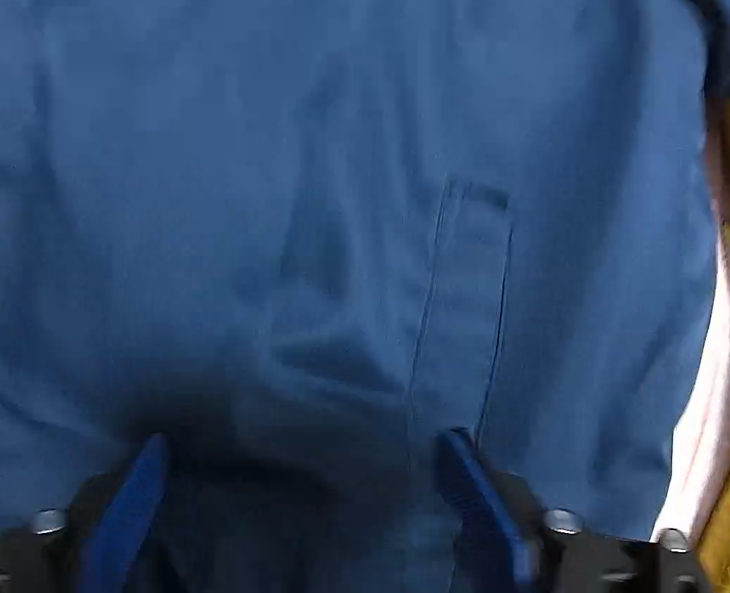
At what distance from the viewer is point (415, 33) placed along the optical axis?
0.439ft

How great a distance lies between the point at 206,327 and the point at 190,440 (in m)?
0.037

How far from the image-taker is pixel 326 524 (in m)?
0.129

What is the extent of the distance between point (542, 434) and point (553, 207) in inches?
3.19

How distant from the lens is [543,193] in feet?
0.469

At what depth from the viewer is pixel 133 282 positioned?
11.9cm

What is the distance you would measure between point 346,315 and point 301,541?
0.250 feet

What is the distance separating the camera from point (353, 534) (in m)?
0.130

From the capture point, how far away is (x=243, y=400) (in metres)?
0.128

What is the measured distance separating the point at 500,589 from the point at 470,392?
77mm

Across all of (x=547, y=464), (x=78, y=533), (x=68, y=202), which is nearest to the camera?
(x=78, y=533)

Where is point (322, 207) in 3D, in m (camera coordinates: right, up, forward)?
(-0.012, 0.027, 0.129)

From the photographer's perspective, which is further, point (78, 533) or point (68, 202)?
point (68, 202)

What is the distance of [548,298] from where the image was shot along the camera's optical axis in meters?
0.144

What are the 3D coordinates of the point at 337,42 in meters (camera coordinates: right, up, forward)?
(-0.007, 0.086, 0.130)

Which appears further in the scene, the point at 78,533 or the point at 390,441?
the point at 390,441

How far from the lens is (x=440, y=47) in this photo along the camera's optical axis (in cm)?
13.5

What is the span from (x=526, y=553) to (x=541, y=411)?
0.085 meters

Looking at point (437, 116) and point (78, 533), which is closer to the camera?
point (78, 533)

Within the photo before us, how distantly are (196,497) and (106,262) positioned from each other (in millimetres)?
81

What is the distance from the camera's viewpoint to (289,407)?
131mm

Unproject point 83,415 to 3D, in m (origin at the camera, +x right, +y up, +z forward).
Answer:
(-0.092, -0.039, 0.118)

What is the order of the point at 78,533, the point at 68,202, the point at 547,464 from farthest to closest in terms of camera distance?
the point at 547,464 > the point at 68,202 > the point at 78,533
